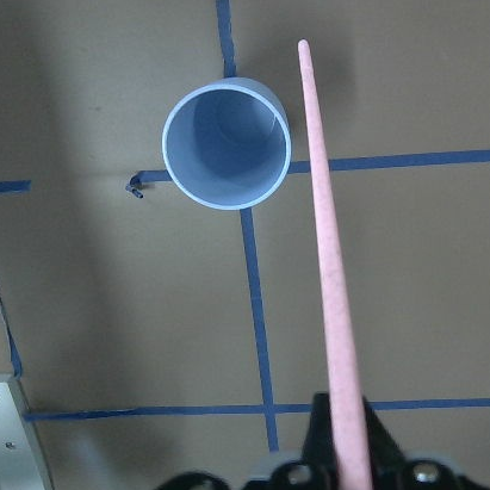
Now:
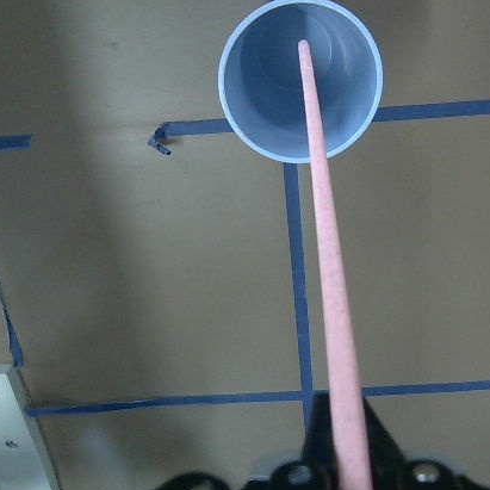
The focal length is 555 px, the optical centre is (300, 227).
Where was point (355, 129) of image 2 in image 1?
[274, 183]
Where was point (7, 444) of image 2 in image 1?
[7, 445]
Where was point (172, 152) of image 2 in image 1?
[144, 195]
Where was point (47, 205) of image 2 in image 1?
[43, 238]
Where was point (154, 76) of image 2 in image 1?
[130, 134]
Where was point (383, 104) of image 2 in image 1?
hidden
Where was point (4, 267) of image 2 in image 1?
[7, 290]
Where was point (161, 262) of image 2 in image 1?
[138, 288]
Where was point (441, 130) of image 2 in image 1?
[372, 179]
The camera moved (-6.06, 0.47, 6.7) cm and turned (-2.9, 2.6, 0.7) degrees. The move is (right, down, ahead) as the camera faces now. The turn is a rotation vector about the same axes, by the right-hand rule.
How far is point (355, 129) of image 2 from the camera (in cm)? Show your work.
In image 1: (274, 183)
Lens distortion: small
Corrected for the turn = (274, 183) rotated by (2.9, -2.6, -0.7) degrees = (248, 155)
Parallax in x = 248 - 355 = -107 px
Pixels from centre = 248 - 300 = -52 px
Depth = (focal length · move right - pixels from centre · move ahead) / parallax = (555 · (-6.06) - (-52) · 6.7) / (-107) = (-3363.3 - (-348.4)) / (-107) = -3014.9 / (-107) = 28.2 cm
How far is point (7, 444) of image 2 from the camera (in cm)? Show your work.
In image 1: (7, 445)
Lens distortion: small
Corrected for the turn = (7, 445) rotated by (2.9, -2.6, -0.7) degrees = (-18, 422)
Parallax in x = -18 - 7 = -25 px
Pixels from centre = -18 - 300 = -318 px
Depth = (focal length · move right - pixels from centre · move ahead) / parallax = (555 · (-6.06) - (-318) · 6.7) / (-25) = (-3363.3 - (-2130.6)) / (-25) = -1232.7 / (-25) = 49.3 cm
